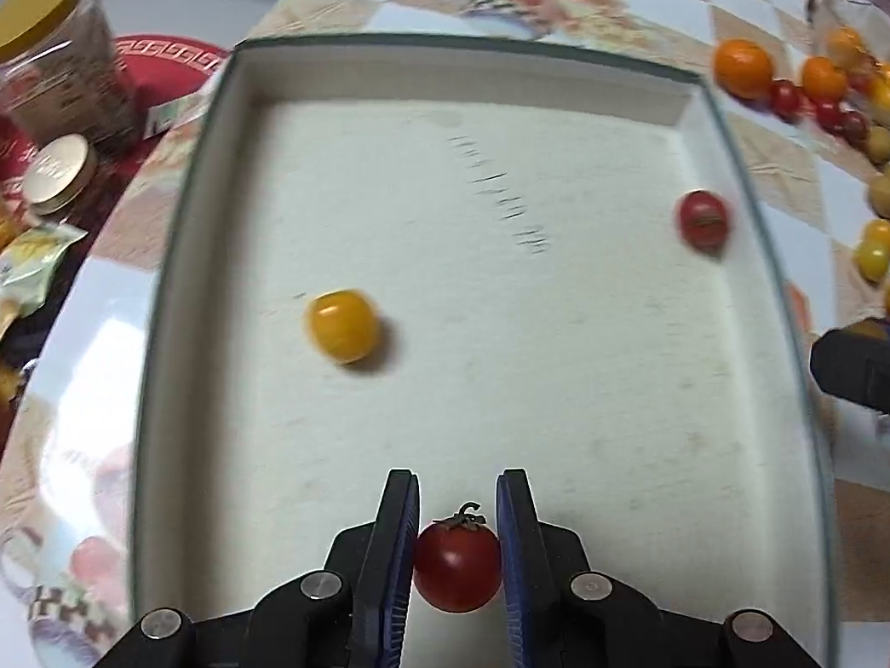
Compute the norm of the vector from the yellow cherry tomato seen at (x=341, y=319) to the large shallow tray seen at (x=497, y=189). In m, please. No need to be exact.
0.09 m
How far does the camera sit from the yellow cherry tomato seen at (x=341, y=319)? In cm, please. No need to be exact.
15 cm
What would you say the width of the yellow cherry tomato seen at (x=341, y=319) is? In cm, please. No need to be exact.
2 cm
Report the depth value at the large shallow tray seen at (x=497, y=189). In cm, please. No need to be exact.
20 cm
